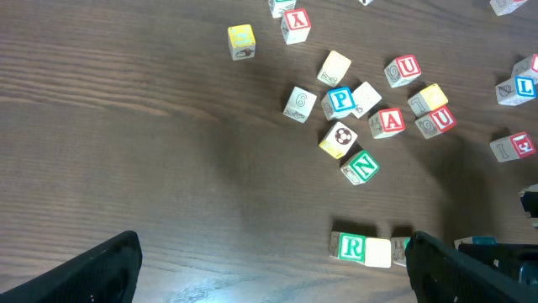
Would a small leftward step of the gripper, as seen by the wrist camera, shrink its side-to-side gap to the green-lettered stray cube near (x=359, y=168)? -> no
With respect to the green-lettered stray cube near (x=359, y=168), does a leftward slide of the gripper in the camera image move it away from it or toward it? -> away from it
